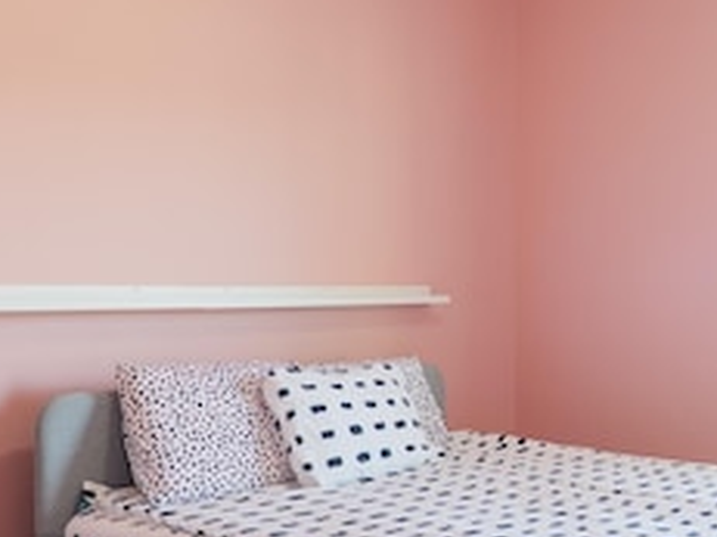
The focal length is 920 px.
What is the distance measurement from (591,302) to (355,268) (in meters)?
1.13

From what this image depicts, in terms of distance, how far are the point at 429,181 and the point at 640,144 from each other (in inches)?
37.3

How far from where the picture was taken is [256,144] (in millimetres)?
3484

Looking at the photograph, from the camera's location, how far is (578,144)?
420 cm

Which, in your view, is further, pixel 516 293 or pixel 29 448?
pixel 516 293

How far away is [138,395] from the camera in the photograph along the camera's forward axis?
2.88m

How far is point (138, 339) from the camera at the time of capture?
3208 millimetres

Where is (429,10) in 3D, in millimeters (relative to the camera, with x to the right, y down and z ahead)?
(335, -1116, 4087)

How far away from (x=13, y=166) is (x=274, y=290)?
91 centimetres

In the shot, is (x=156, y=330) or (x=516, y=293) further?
(x=516, y=293)

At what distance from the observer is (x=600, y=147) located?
4.10 m

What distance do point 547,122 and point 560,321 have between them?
0.95 m

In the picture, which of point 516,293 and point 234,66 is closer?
point 234,66

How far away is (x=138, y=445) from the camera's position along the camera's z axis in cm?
283

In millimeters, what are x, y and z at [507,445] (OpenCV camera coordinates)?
(550, 648, 3324)

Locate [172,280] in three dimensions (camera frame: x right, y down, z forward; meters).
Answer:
(-0.57, 0.05, 3.26)

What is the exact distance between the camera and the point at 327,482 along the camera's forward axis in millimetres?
2850

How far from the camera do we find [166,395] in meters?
2.89

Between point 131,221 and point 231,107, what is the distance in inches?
21.5

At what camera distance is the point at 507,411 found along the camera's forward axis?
14.4ft

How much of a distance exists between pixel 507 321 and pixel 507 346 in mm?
120
